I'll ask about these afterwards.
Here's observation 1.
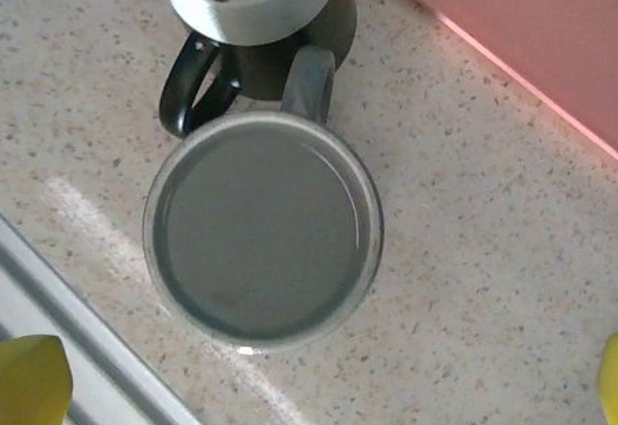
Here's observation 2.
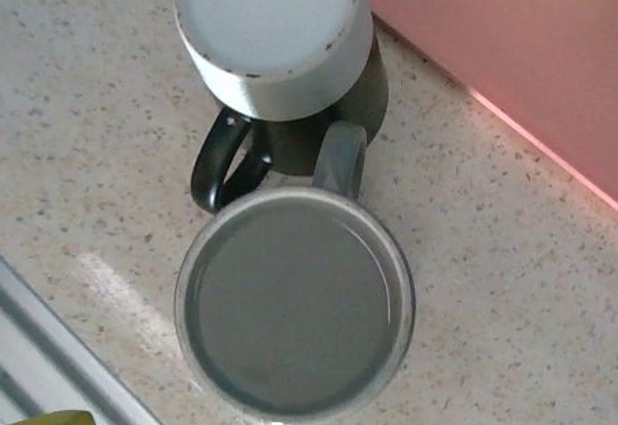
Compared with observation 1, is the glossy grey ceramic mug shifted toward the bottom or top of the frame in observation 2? bottom
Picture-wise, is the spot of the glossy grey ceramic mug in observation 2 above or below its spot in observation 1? below
